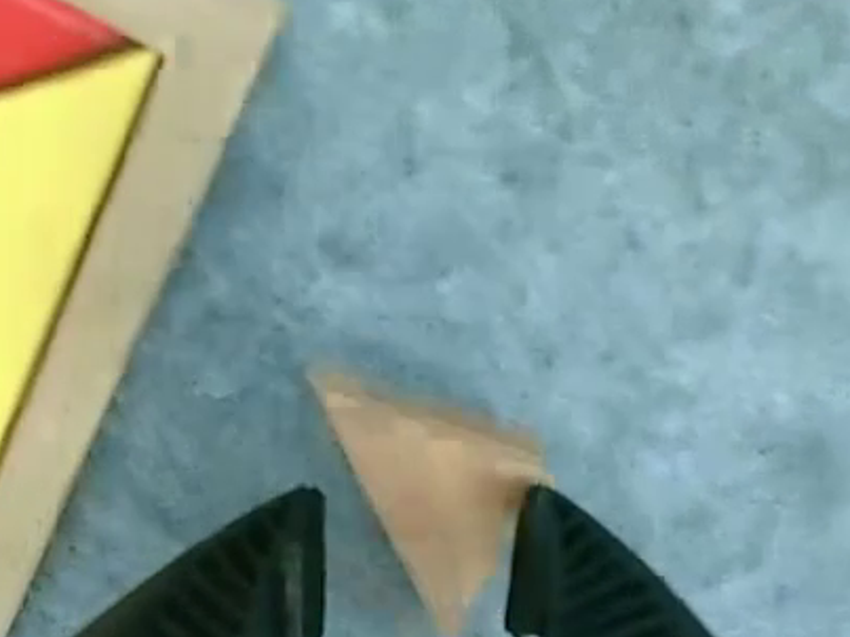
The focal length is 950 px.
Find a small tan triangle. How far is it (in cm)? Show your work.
Location: (441, 477)
Opposite edges: (375, 508), (513, 435)
Span in the image = √((513 − 375)² + (508 − 435)²) = 156 px
Actual span ≈ 2.1 cm
Depth = focal length × actual span ÷ span in the image = 950 × 2.1 ÷ 156 = 12.8 cm
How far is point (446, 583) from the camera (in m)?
0.135
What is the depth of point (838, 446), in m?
0.130
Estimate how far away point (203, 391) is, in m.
0.133
